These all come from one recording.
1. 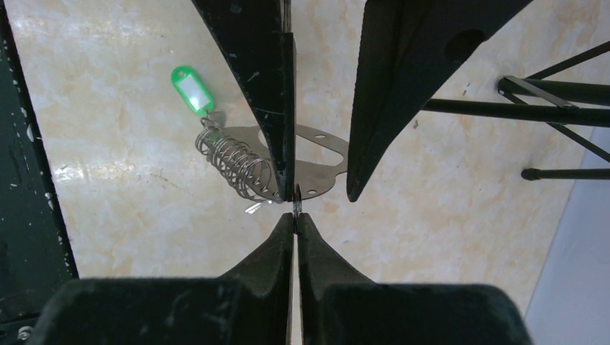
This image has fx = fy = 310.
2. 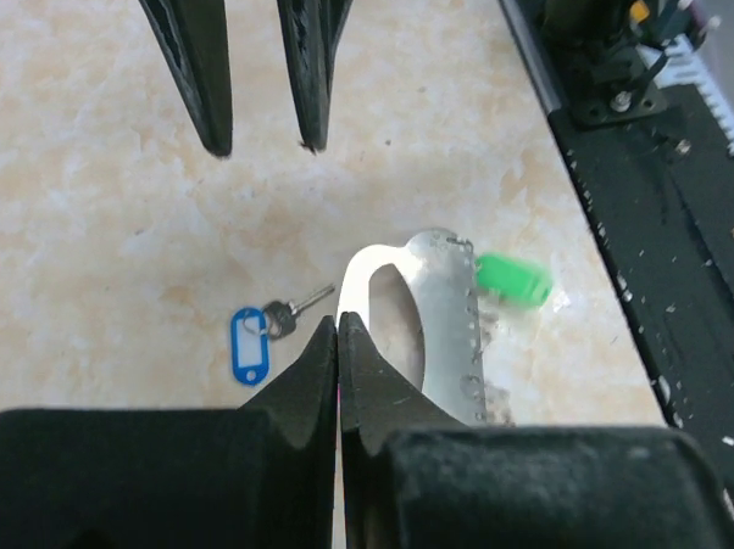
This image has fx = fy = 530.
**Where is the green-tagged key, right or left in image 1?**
left

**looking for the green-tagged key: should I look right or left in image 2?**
right

